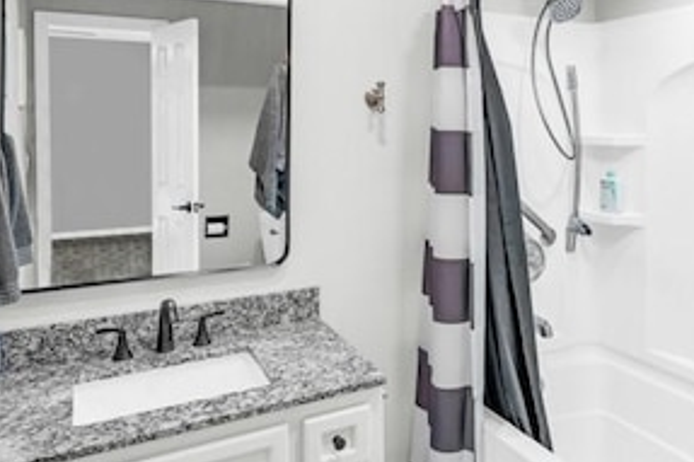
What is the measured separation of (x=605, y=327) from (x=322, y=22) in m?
1.65

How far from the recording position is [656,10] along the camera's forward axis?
89.3 inches

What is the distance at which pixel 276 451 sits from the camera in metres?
1.78

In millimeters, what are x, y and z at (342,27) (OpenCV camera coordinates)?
(-10, -711, 2262)

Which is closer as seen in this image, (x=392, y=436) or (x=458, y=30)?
(x=458, y=30)

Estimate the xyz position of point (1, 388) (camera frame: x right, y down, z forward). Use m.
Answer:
(-0.85, 0.37, 1.94)

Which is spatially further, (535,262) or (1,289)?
(535,262)

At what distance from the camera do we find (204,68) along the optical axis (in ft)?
6.95

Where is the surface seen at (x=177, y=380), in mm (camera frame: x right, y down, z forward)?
(-439, 389, 2012)

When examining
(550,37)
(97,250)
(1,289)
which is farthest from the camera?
(550,37)

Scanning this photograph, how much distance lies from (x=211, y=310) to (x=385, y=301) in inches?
23.8

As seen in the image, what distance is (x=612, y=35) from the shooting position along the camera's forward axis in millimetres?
2483

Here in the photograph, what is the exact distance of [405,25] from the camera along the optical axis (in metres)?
2.34

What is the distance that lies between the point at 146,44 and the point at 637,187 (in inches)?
71.7

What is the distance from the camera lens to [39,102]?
1979mm

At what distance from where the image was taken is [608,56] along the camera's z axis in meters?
2.53

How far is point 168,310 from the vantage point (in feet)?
6.88

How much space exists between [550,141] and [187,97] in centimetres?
140

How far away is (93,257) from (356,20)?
1107mm

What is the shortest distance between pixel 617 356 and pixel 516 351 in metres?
0.71

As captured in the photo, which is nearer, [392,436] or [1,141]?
[1,141]

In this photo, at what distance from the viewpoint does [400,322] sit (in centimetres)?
249

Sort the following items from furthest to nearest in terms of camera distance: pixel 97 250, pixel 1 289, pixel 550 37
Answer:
pixel 550 37
pixel 97 250
pixel 1 289
